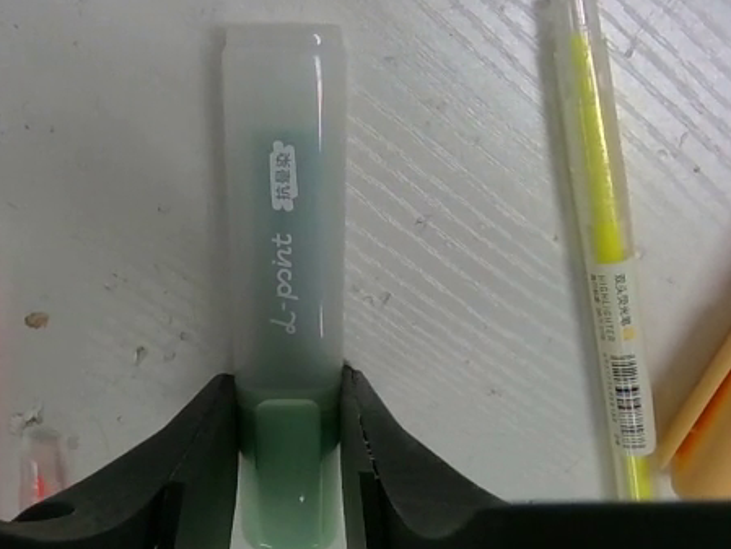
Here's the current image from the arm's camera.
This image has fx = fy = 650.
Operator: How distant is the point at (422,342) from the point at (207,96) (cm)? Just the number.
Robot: 7.1
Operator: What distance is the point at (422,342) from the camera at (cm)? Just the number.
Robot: 14.9
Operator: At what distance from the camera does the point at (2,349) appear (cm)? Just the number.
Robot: 14.1
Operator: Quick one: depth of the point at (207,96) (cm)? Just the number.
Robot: 12.9
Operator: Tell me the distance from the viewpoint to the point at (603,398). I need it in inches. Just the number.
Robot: 6.2
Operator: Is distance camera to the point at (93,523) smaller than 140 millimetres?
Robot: Yes
